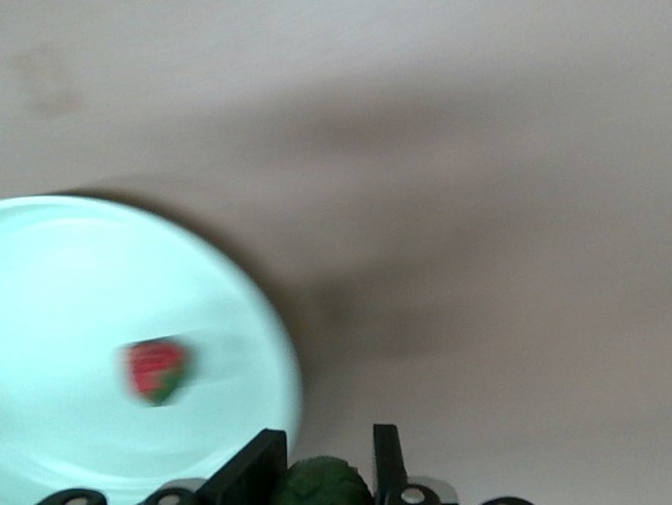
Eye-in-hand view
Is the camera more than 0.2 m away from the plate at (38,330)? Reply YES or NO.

YES

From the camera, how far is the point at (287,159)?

About 0.245 m.

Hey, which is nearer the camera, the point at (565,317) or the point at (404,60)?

Should be the point at (404,60).

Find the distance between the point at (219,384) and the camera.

It's about 0.281 m away.

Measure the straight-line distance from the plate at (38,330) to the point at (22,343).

~0.013 m

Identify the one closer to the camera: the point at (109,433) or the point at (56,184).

Should be the point at (56,184).

